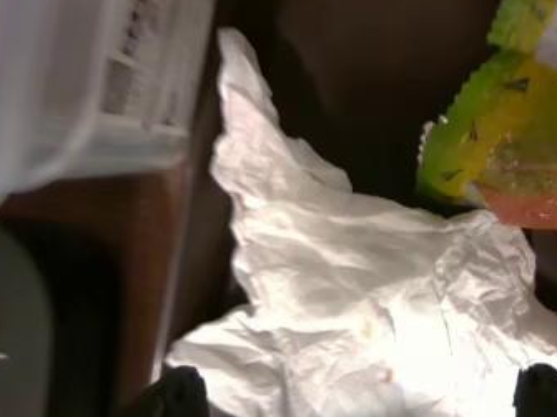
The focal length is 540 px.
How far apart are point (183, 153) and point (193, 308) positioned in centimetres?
4.5

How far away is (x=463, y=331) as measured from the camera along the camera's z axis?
13.1 cm

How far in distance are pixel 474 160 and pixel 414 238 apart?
27 mm

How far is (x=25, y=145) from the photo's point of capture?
75 millimetres

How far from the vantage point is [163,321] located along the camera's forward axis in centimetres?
16.5

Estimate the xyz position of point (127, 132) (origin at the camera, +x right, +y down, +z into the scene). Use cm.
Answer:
(-2.9, -1.5, 11.2)

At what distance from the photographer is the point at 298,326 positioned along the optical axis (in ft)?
0.46

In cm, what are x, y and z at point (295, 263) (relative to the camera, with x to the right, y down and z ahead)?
(0.5, 1.4, 14.2)

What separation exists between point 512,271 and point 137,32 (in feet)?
0.34

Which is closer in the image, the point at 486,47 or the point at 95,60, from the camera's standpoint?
the point at 95,60

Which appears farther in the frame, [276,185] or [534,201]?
[276,185]

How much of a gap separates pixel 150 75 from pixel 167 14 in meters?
0.01

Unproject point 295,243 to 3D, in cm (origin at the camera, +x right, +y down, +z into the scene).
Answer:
(0.5, 0.9, 14.3)

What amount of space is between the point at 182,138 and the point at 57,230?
5.3cm

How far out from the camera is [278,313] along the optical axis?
142mm

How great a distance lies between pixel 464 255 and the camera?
0.13 meters

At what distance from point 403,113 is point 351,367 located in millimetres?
70

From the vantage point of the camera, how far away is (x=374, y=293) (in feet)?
0.45

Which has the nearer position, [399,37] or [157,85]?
[157,85]

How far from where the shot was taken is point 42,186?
171 millimetres

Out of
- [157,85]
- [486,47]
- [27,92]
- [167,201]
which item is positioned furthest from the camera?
[167,201]

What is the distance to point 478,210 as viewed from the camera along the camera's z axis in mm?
134

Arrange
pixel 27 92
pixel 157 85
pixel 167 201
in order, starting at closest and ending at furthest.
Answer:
1. pixel 27 92
2. pixel 157 85
3. pixel 167 201
